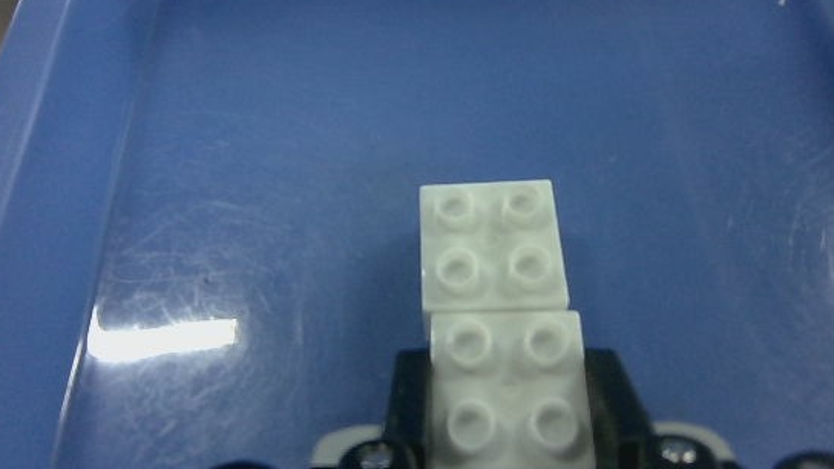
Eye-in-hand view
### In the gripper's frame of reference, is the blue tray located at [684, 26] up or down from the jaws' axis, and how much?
3.4 inches up

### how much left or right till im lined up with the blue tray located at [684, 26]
2.4 inches right

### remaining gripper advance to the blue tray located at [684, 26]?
Approximately 3.1 inches

